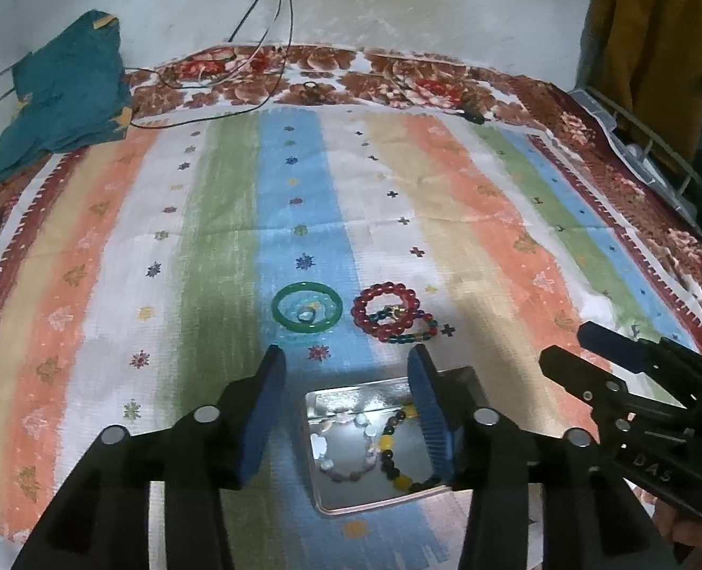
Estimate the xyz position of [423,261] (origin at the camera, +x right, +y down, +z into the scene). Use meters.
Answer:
(0.092, -0.029, 0.409)

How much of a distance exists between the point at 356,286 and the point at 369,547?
27.2 centimetres

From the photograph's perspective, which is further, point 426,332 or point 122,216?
point 122,216

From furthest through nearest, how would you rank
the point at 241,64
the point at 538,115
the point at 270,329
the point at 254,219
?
1. the point at 538,115
2. the point at 241,64
3. the point at 254,219
4. the point at 270,329

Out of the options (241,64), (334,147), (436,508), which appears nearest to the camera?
(436,508)

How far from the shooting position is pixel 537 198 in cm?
57.3

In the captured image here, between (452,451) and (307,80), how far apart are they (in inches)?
35.65

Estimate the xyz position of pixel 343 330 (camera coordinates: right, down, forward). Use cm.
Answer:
(-0.8, 4.7, 34.2)

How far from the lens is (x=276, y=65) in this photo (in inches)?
30.41

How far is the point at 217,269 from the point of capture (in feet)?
1.20

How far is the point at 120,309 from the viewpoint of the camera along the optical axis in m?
0.31

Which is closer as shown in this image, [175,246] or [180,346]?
[180,346]

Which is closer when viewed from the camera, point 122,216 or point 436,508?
point 436,508

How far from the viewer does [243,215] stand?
0.43 metres

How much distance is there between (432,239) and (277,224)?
0.688 feet

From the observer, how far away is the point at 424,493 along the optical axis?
183 mm

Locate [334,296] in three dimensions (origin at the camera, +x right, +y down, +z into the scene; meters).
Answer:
(-0.018, 0.013, 0.364)

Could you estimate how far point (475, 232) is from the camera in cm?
46.0

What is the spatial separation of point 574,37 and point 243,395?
152.5 cm

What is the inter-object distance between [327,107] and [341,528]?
2.529 ft

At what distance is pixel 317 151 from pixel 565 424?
558 millimetres

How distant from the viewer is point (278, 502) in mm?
217

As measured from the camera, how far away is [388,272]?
1.287ft
